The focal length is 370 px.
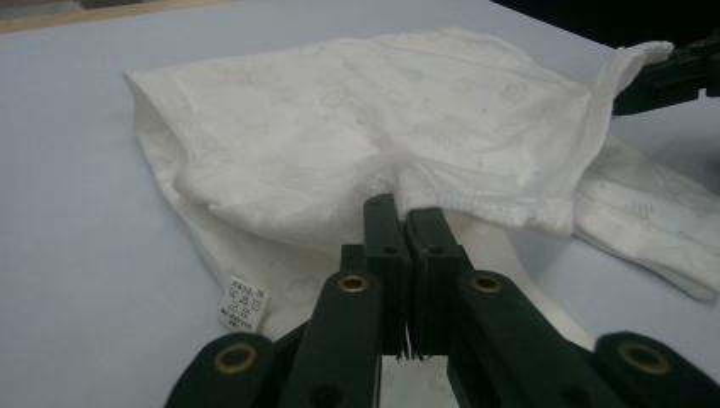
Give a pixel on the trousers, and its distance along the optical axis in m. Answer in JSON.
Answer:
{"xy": [357, 128], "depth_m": 0.210}

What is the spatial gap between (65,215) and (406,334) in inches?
6.83

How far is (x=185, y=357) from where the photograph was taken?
0.13 meters

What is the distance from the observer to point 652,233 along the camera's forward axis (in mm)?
188

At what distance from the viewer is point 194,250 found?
164mm

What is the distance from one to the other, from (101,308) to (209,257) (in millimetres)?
43

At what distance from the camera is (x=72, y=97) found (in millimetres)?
237

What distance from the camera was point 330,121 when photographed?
0.21 meters

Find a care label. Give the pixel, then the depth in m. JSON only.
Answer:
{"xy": [241, 306], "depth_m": 0.139}

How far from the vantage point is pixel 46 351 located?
0.13 meters

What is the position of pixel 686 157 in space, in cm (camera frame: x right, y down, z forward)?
(22.8, -3.2, 25.4)

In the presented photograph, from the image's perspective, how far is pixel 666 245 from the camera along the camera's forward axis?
18.2 cm

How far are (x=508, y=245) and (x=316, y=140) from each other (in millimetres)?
114

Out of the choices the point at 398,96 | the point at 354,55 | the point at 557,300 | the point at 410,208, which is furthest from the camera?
the point at 354,55

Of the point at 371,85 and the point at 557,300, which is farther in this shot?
the point at 371,85

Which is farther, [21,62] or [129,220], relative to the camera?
[21,62]

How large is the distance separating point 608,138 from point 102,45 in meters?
0.39

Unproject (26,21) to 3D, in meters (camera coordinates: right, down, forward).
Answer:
(-0.322, -0.175, 0.353)

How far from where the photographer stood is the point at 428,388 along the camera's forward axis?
0.422 feet
